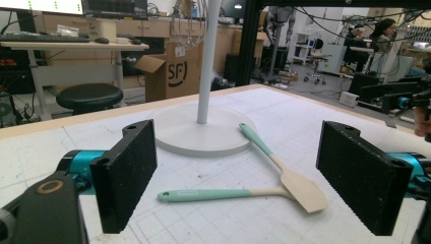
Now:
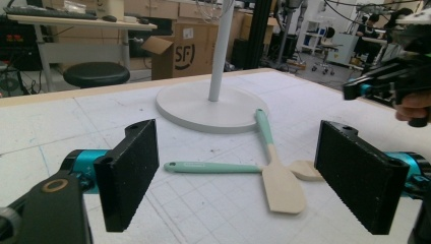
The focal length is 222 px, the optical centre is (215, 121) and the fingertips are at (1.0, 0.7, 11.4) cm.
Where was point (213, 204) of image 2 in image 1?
[199, 234]
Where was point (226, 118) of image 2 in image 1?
[214, 141]
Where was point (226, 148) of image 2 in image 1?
[213, 173]
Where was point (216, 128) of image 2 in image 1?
[203, 152]
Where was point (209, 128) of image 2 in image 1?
[197, 153]
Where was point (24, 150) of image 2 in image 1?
[10, 187]
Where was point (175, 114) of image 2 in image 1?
[163, 139]
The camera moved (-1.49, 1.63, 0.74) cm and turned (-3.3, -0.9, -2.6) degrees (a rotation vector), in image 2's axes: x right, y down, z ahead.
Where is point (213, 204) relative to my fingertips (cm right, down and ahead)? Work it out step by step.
In image 1: (199, 234)
Lens distortion: small
Corrected for the turn = (199, 234) rotated by (3.3, 0.9, 2.6) degrees = (198, 217)
Disparity in x = 198 - 213 = -15 px
Pixels from centre = 198 - 215 = -17 px
Depth = (focal length * move right - pixels from centre * move ahead) / disparity = (222 * (-1.49) - (-17) * 0.74) / (-15) = (-330.78 - (-12.58)) / (-15) = -318.2 / (-15) = 21.2 cm
Right of the camera = (x - centre x) * depth / focal length = (213 - 215) * 21.2 / 222 = -0.2 cm
Down from the camera = (y - centre y) * depth / focal length = (204 - 121) * 21.2 / 222 = 7.9 cm
From the fingertips = (right, down, depth) - fingertips = (-0.2, 7.9, 21.2) - (1.0, 0.7, 11.4) = (-1.2, 7.2, 9.8) cm
Is that point where the fingertips would close? no
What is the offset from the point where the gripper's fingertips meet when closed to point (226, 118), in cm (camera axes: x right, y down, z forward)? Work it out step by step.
In image 1: (214, 141)
Lens distortion: small
Corrected for the turn = (214, 141) rotated by (3.3, 0.9, 2.6) degrees = (217, 128)
Disparity in y = 128 - 118 = 10 px
Pixels from centre = 128 - 121 = 7 px
Depth = (focal length * move down - pixels from centre * move ahead) / disparity = (222 * 1.63 - 7 * 0.74) / 10 = (361.86 - 5.18) / 10 = 356.68 / 10 = 35.7 cm
Right of the camera = (x - centre x) * depth / focal length = (226 - 215) * 35.7 / 222 = 1.8 cm
Down from the camera = (y - centre y) * depth / focal length = (118 - 121) * 35.7 / 222 = -0.5 cm
From the fingertips = (right, down, depth) - fingertips = (1.8, -0.5, 35.7) - (1.0, 0.7, 11.4) = (0.8, -1.2, 24.3) cm
Is that point where the fingertips would close? no
